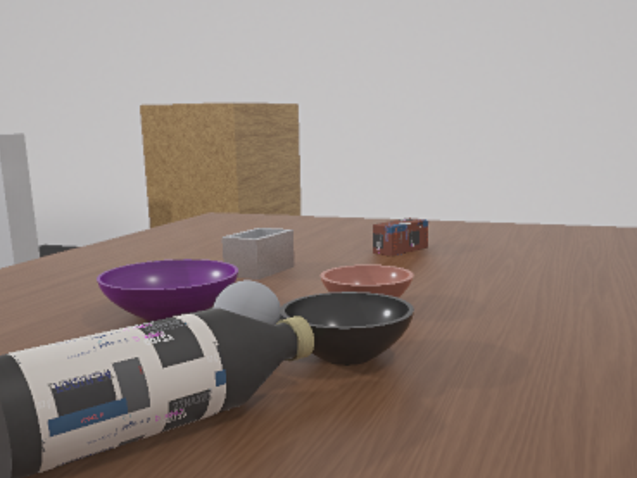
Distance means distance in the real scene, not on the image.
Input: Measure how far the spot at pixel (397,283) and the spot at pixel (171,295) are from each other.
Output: Approximately 8.2 inches.
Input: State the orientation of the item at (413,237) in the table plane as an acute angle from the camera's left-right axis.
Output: Approximately 44 deg.
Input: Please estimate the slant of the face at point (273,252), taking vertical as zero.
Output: Approximately 0 deg.
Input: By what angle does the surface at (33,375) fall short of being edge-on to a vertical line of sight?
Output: Approximately 54 deg.
